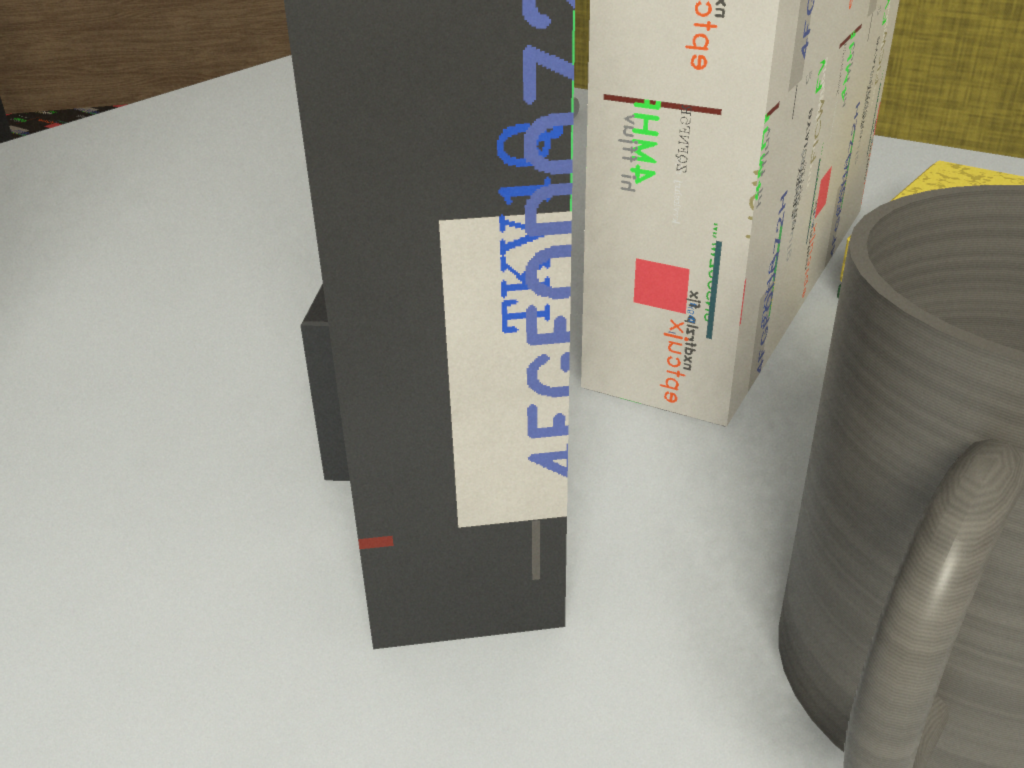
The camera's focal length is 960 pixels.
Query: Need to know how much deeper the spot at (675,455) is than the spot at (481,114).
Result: approximately 12.4 cm
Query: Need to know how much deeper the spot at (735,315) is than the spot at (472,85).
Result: approximately 11.8 cm
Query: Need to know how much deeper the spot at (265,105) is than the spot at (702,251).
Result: approximately 32.6 cm
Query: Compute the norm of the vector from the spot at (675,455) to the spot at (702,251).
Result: approximately 6.0 cm
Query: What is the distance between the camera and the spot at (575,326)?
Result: approximately 35.1 cm
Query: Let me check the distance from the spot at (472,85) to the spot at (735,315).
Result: approximately 14.0 cm
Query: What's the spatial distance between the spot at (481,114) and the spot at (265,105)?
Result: approximately 47.8 cm
